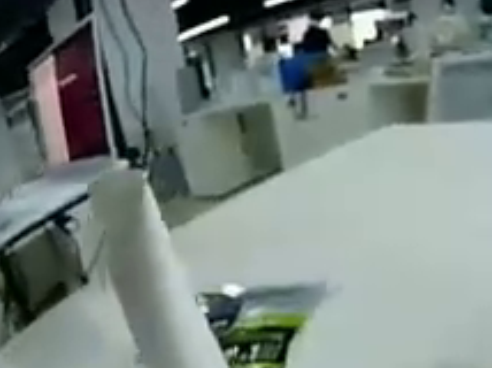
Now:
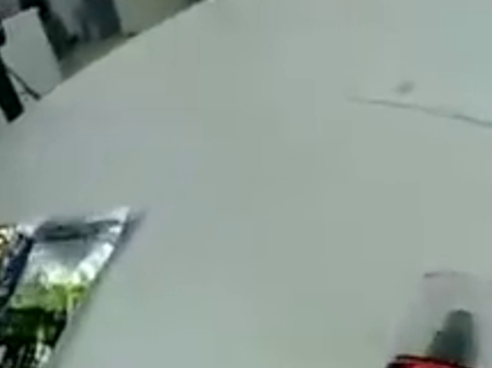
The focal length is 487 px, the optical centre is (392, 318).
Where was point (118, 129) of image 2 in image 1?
[283, 242]
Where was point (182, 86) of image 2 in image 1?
[325, 218]
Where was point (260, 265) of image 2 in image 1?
[424, 303]
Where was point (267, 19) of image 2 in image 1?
[372, 176]
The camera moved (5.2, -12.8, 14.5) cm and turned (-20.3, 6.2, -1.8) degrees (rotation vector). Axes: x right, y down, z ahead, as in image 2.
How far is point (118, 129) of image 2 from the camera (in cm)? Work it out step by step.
In image 1: (283, 242)
Lens distortion: too large to triangulate
Depth by eye ~ 35.1 cm
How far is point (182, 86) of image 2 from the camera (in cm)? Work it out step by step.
In image 1: (325, 218)
Lens distortion: too large to triangulate
Depth by eye ~ 38.9 cm
